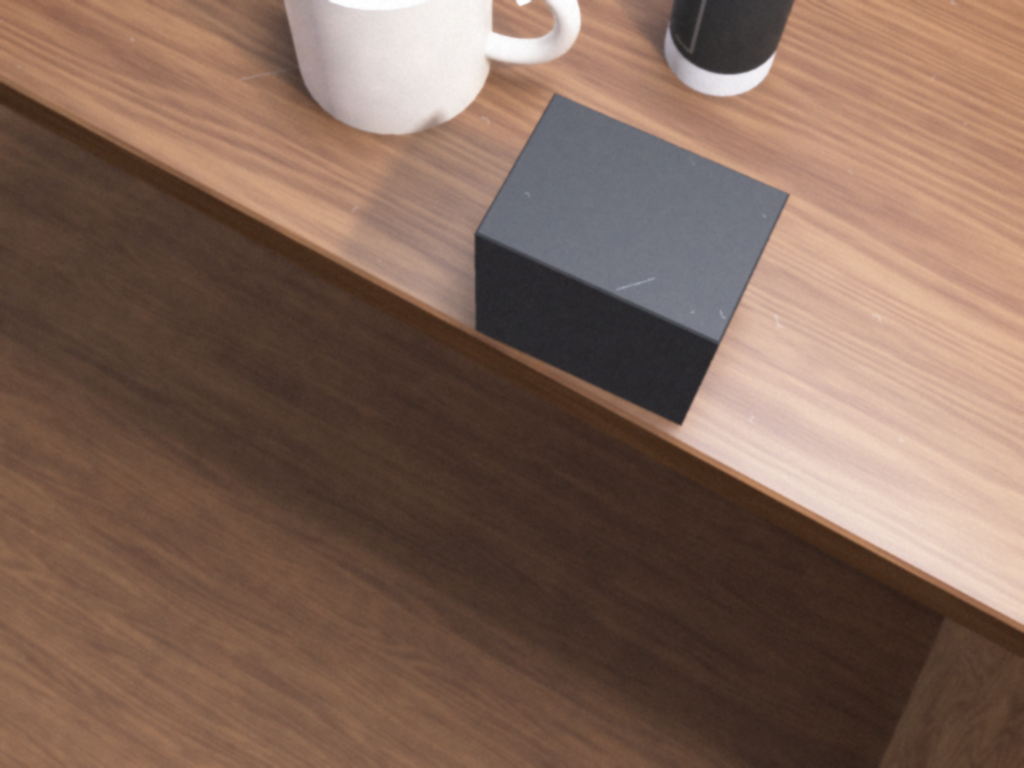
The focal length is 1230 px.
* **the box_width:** 8.7cm
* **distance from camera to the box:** 40.4cm
